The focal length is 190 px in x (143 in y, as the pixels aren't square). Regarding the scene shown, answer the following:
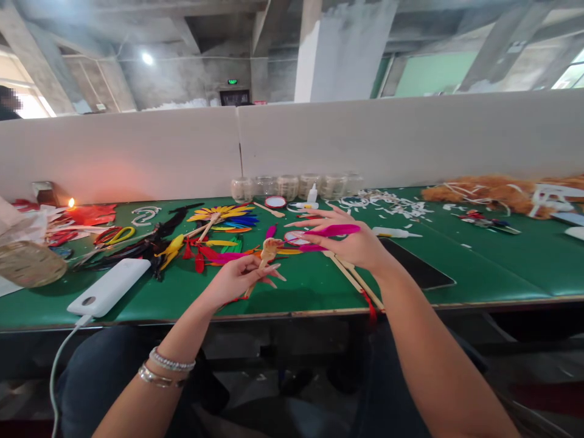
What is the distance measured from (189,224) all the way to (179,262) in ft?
0.659

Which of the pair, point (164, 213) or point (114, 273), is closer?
point (114, 273)

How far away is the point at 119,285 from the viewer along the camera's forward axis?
0.300 meters

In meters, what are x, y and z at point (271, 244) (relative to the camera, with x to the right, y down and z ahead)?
(-0.031, 0.050, 0.285)

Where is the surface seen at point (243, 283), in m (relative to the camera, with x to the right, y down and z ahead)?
(-0.068, 0.121, 0.262)

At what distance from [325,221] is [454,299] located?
31.5 centimetres

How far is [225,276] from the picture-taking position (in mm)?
261

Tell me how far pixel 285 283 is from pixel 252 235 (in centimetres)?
20.0

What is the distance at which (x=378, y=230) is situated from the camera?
58.2 centimetres

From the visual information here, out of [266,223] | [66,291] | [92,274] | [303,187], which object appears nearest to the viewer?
[66,291]

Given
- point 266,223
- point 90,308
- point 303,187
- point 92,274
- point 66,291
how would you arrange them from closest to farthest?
point 90,308 < point 66,291 < point 92,274 < point 266,223 < point 303,187

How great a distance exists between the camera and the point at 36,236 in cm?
40.9

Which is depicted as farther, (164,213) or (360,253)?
(164,213)

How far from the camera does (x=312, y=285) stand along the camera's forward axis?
0.388 meters

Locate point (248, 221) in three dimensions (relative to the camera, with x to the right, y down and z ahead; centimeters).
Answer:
(-13.6, 0.9, 58.6)

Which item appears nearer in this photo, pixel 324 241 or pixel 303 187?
pixel 324 241

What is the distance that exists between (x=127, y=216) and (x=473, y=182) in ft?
4.145

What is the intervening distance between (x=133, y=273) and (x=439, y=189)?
104.8 centimetres

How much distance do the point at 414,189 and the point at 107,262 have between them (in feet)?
3.739

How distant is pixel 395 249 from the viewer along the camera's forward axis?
0.529m

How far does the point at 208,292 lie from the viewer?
242 mm

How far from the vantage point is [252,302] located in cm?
33.2

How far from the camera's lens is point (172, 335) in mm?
206
